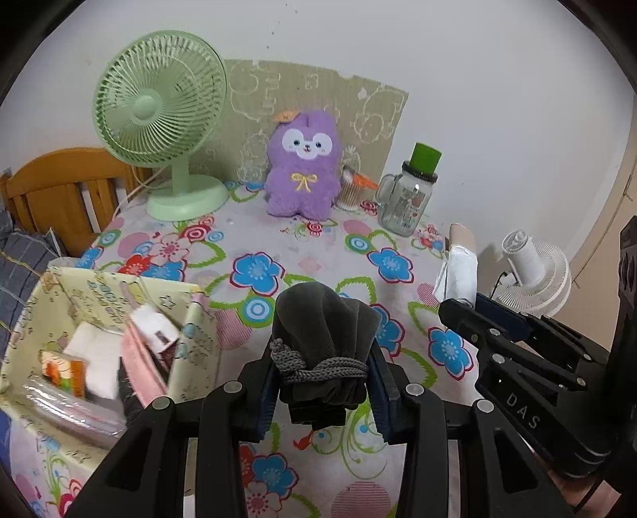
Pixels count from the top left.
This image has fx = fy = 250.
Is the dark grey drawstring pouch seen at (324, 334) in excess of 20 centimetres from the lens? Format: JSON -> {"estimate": false}
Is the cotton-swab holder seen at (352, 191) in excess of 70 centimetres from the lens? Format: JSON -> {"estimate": false}
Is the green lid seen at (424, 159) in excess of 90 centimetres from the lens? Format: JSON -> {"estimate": false}
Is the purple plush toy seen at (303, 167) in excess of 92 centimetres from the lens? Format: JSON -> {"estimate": false}
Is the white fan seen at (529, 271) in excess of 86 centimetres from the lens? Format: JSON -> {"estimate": false}
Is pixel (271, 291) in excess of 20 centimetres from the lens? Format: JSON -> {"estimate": true}
